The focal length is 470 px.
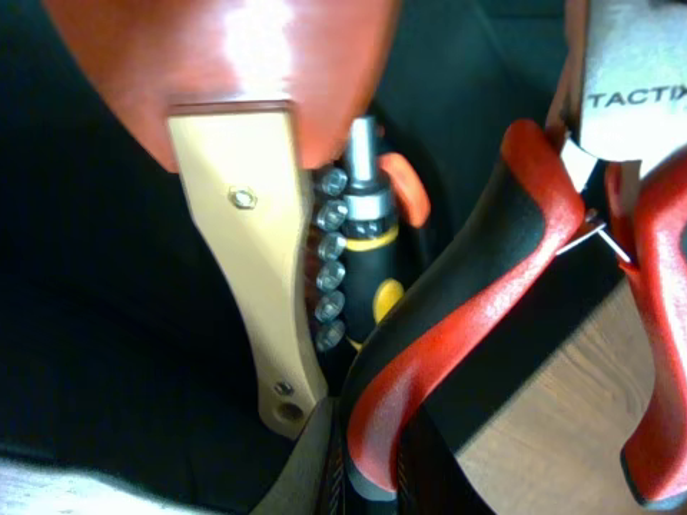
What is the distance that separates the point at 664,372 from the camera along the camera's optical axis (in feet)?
0.266

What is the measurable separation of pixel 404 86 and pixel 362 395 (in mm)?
139

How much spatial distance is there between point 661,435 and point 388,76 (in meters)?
0.147

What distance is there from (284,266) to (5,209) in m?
0.087

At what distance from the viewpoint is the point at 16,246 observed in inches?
6.08

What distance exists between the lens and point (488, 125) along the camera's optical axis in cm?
20.6

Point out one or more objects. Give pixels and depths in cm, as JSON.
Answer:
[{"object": "container", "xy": [59, 286], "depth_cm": 16.2}, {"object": "pale wooden handle", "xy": [251, 236], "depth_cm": 14.6}]

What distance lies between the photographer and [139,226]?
0.166 m

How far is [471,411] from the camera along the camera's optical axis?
0.172 metres

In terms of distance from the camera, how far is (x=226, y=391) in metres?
0.189

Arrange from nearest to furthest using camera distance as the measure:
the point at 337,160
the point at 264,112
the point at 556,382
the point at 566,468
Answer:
the point at 264,112 < the point at 337,160 < the point at 556,382 < the point at 566,468

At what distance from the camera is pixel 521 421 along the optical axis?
331mm

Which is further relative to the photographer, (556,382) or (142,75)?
(556,382)

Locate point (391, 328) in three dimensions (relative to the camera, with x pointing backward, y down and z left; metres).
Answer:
(-0.080, 0.012, -0.008)

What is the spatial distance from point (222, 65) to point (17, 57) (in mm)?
58

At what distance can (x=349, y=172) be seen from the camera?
0.158m

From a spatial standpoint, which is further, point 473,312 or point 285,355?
point 285,355

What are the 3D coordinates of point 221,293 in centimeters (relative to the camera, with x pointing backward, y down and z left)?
(-18.7, 1.4, 4.8)
